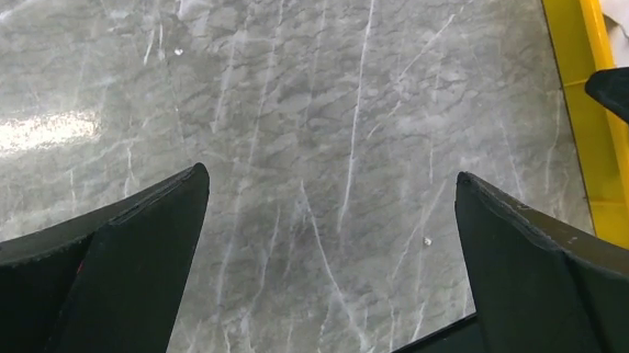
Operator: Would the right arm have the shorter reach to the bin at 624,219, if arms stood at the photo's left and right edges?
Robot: yes
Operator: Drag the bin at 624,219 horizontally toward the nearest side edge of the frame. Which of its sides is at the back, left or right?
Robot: left
